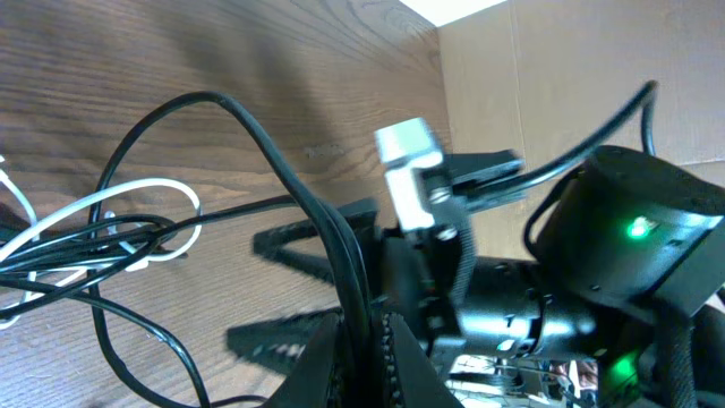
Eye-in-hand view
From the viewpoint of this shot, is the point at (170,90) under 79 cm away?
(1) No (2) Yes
(2)

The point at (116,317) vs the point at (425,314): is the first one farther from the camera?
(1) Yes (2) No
(1)

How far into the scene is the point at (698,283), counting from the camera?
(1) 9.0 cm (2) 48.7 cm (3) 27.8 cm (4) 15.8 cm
(4)

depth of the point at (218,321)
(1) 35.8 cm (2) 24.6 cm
(1)

